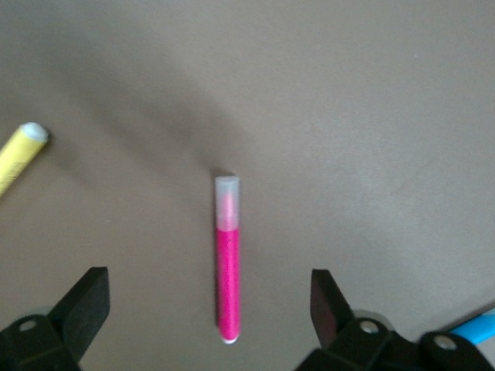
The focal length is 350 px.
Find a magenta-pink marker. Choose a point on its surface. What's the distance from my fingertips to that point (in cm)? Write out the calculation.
Where the fingertips would meet: at (210, 291), depth ≈ 16.4 cm
Magenta-pink marker: at (229, 270), depth ≈ 24.5 cm
Ahead = object depth - fingertip depth = 24.5 - 16.4 = 8.1 cm
Right of the fingertips ≈ 0.8 cm
Down from the fingertips ≈ 1.5 cm
Distance = sqrt(ahead^2 + right^2 + down^2) = sqrt(8.1^2 + 0.8^2 + 1.5^2) = 8.3 cm
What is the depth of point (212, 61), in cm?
21.0
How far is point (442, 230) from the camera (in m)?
0.25
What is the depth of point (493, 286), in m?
0.27
